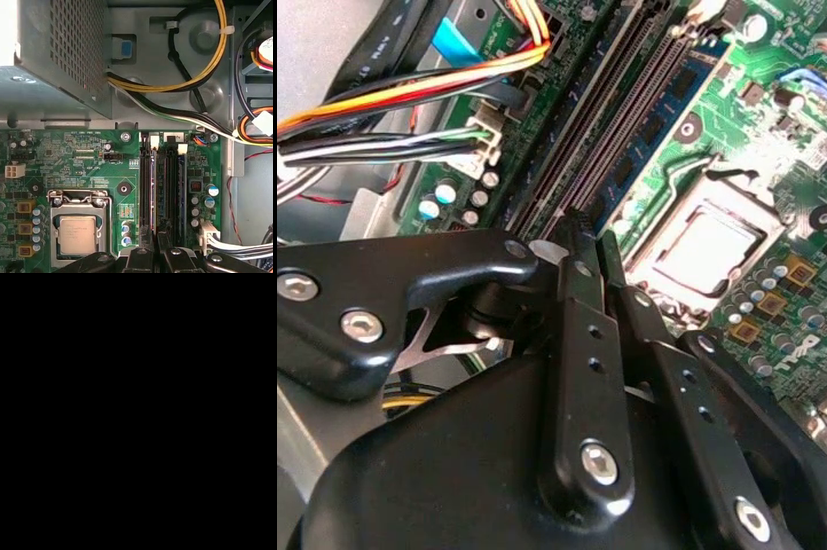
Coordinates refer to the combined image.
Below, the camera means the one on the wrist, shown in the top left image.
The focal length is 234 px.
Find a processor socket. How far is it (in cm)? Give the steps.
Position in the image: (77, 232)
Edges: (58, 236), (96, 236)
Apparent span = 96 - 58 = 38 px
Actual span ≈ 3.1 cm
Distance = focal length * actual span / apparent span = 234 * 3.1 / 38 = 19.1 cm
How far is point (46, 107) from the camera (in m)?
0.129
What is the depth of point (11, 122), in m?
0.202
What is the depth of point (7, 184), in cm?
19.7
